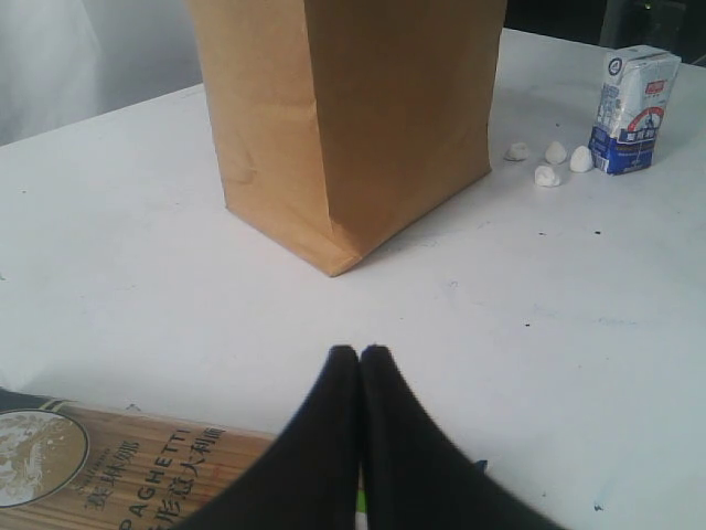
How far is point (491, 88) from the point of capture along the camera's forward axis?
45.0 centimetres

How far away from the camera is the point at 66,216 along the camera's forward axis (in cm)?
49.8

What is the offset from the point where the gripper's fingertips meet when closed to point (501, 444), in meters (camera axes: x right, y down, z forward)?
(0.076, 0.074, 0.164)

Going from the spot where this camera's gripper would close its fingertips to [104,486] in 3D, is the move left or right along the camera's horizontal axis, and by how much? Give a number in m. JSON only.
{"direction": "left", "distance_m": 0.111}

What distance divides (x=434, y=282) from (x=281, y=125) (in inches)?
6.04

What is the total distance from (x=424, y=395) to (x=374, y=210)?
0.14 meters

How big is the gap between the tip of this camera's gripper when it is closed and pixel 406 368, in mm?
216

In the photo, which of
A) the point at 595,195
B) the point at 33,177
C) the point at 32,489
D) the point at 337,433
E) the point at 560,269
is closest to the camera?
the point at 337,433

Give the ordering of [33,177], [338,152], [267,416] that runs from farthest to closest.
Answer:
[33,177]
[338,152]
[267,416]

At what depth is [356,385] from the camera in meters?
0.10

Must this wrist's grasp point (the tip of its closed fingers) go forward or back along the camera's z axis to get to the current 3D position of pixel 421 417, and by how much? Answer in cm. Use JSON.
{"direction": "back", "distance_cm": 3.3}

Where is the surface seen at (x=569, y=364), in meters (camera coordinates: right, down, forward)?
(0.129, 0.073, 0.323)

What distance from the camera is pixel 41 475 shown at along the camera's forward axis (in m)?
0.25

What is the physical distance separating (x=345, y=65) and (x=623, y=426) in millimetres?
249

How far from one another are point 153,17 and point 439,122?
0.53 metres

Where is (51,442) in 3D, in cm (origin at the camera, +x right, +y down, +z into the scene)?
(-14.5, 9.7, 26.4)

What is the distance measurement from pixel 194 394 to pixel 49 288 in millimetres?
173

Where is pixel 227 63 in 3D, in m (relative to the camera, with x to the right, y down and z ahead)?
(-0.081, -0.116, 0.358)

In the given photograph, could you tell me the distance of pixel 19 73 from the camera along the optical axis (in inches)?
27.61

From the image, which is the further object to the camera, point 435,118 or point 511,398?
point 435,118

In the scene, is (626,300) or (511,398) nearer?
(511,398)

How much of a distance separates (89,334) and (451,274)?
255mm

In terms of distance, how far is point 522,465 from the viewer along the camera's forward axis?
273mm

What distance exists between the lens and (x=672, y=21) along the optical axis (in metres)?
2.23

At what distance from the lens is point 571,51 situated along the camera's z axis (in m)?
0.78

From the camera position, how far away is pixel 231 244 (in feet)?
1.47

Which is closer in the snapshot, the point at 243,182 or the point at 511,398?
the point at 511,398
